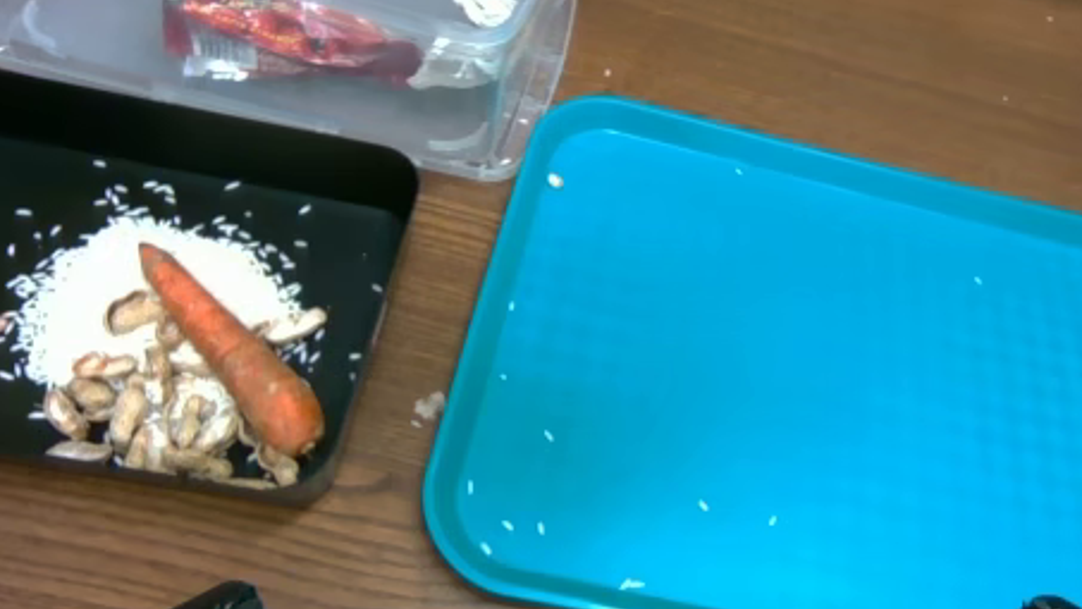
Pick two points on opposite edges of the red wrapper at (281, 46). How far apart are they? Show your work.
Real size ≈ 12.9 cm
Edge pixels: (165, 15), (405, 79)
Apparent size = √((405 − 165)² + (79 − 15)²) = 248 px
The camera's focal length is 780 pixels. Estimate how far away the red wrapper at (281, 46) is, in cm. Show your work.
Distance from the camera = focal length × real size / apparent size = 780 × 12.9 / 248 = 40.6 cm
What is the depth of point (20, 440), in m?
0.33
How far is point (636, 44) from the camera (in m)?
0.53
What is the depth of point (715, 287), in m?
0.43
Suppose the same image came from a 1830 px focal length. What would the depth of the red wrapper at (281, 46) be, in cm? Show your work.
Distance from the camera = focal length × real size / apparent size = 1830 × 12.9 / 248 = 95.2 cm
